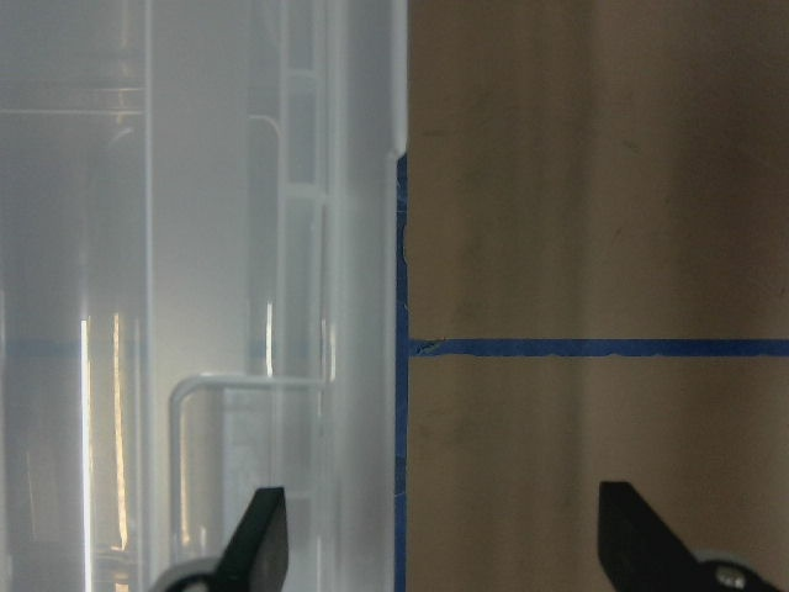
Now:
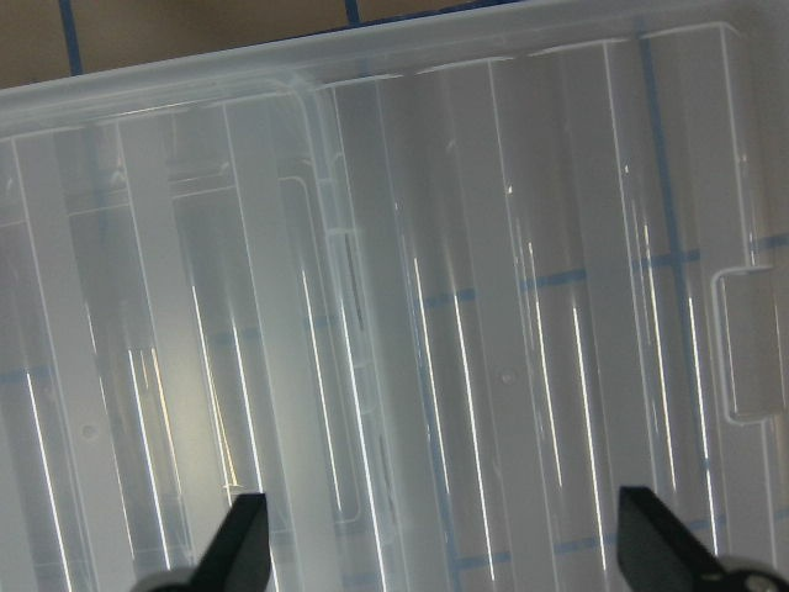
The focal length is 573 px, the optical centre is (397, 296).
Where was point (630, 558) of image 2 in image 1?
on the gripper
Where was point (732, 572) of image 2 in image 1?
on the gripper
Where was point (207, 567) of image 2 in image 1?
on the gripper
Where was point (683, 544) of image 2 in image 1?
on the gripper
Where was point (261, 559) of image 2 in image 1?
on the gripper
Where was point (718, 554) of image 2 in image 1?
on the gripper
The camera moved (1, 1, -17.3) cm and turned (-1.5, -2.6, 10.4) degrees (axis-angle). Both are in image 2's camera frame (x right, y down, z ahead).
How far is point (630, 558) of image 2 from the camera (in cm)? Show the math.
Same point in image 1: it moves with the camera, so can't triangulate
Depth ≈ 13.8 cm
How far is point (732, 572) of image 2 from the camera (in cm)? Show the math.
Same point in image 1: it moves with the camera, so can't triangulate
Depth ≈ 10.8 cm
